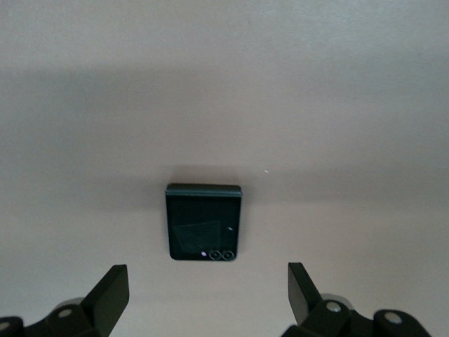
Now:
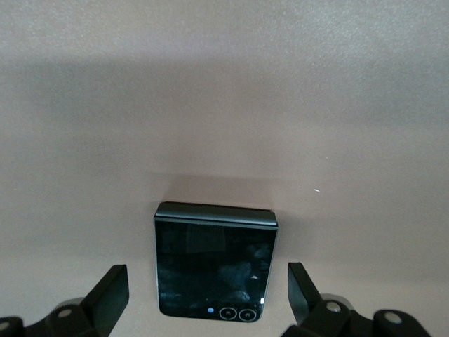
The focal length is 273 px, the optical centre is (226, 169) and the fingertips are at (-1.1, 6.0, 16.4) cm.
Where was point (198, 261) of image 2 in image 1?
[194, 220]
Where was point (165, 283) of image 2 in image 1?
[174, 236]
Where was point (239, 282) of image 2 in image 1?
[221, 233]
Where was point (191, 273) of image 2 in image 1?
[190, 228]
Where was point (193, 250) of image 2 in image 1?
[191, 213]
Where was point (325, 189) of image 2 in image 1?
[271, 170]
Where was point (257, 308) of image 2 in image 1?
[234, 250]
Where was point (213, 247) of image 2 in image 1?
[203, 210]
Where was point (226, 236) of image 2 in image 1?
[211, 203]
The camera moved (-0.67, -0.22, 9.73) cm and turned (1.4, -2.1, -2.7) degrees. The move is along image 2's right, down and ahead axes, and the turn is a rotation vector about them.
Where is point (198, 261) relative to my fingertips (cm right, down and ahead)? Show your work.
In image 1: (194, 220)
Lens distortion: small
Corrected for the turn = (194, 220) rotated by (-1.4, 2.1, 2.7) degrees = (201, 225)
Parallax in y = 225 − 261 = -36 px
Pixels from centre = 225 − 169 = 56 px
Depth = (focal length × move down − pixels from centre × move ahead) ÷ parallax = (273 × (-0.22) − 56 × 9.73) ÷ (-36) = (-60.06 − 544.88) ÷ (-36) = -604.94 ÷ (-36) = 16.8 cm
Right of the camera = (x − centre x) × depth ÷ focal length = (198 − 226) × 16.8 ÷ 273 = -1.7 cm
Down from the camera = (y − centre y) × depth ÷ focal length = (261 − 169) × 16.8 ÷ 273 = 5.7 cm
From the fingertips = (right, down, depth) − fingertips = (-1.7, 5.7, 16.8) − (-1.1, 6.0, 16.4) = (-0.6, -0.3, 0.4) cm
Between the fingers? yes
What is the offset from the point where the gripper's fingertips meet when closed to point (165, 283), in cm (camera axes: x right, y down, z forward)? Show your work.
In image 1: (174, 236)
Lens distortion: small
Corrected for the turn = (174, 236) rotated by (-1.4, 2.1, 2.7) degrees = (181, 240)
Parallax in y = 240 − 283 = -43 px
Pixels from centre = 240 − 169 = 71 px
Depth = (focal length × move down − pixels from centre × move ahead) ÷ parallax = (273 × (-0.22) − 71 × 9.73) ÷ (-43) = (-60.06 − 690.83) ÷ (-43) = -750.89 ÷ (-43) = 17.5 cm
Right of the camera = (x − centre x) × depth ÷ focal length = (165 − 226) × 17.5 ÷ 273 = -3.9 cm
Down from the camera = (y − centre y) × depth ÷ focal length = (283 − 169) × 17.5 ÷ 273 = 7.3 cm
From the fingertips = (right, down, depth) − fingertips = (-3.9, 7.3, 17.5) − (-1.1, 6.0, 16.4) = (-2.8, 1.3, 1.1) cm
Between the fingers? maybe
